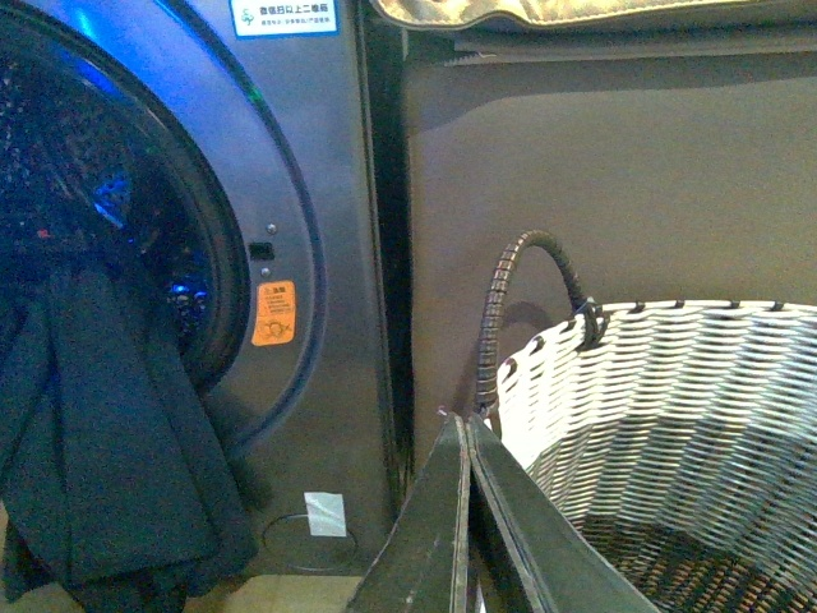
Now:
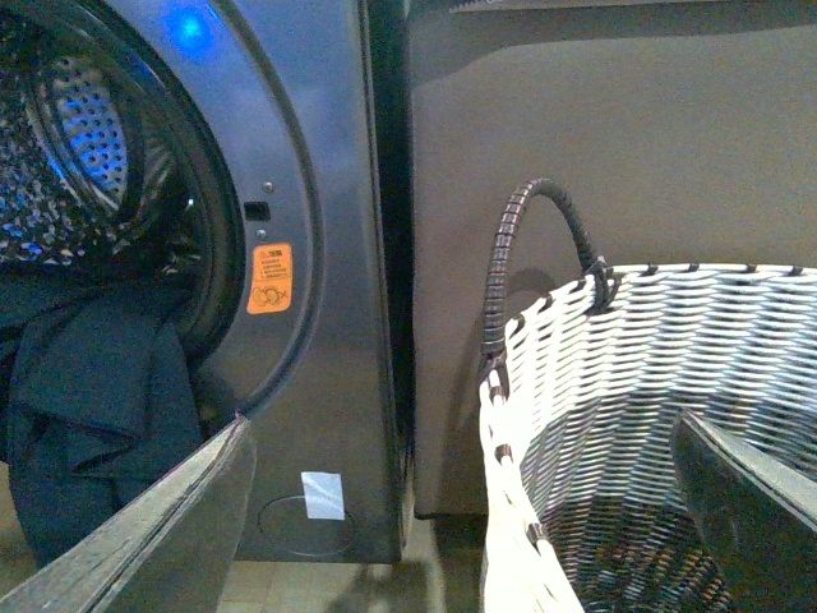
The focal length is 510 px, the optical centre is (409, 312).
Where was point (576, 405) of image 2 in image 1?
[568, 433]
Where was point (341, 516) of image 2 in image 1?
[343, 533]
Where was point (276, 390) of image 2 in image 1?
[280, 416]
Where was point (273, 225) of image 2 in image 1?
[277, 264]
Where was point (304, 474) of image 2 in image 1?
[307, 494]
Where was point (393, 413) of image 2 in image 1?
[393, 436]
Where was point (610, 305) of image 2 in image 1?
[600, 341]
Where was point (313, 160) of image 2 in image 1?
[315, 204]
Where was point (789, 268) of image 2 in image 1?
[771, 304]
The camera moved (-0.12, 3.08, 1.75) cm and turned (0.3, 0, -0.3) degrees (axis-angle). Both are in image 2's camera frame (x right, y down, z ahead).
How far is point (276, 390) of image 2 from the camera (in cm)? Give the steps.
In image 1: (280, 416)
Lens distortion: small
Corrected for the turn = (280, 416) rotated by (-0.3, 0, 0.3) degrees = (279, 418)
Disparity in y = 418 - 390 = 28 px
Pixels from centre = 418 - 312 = 106 px
Depth = (focal length * move down - pixels from centre * move ahead) / disparity = (510 * 3.08 - 106 * 1.75) / 28 = (1570.8 - 185.5) / 28 = 1385.3 / 28 = 49.5 cm
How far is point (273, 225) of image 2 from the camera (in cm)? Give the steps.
In image 1: (277, 264)
Lens distortion: small
Corrected for the turn = (277, 264) rotated by (-0.3, 0, 0.3) degrees = (277, 266)
Disparity in y = 266 - 225 = 41 px
Pixels from centre = 266 - 312 = -46 px
Depth = (focal length * move down - pixels from centre * move ahead) / disparity = (510 * 3.08 - (-46) * 1.75) / 41 = (1570.8 - (-80.5)) / 41 = 1651.3 / 41 = 40.3 cm
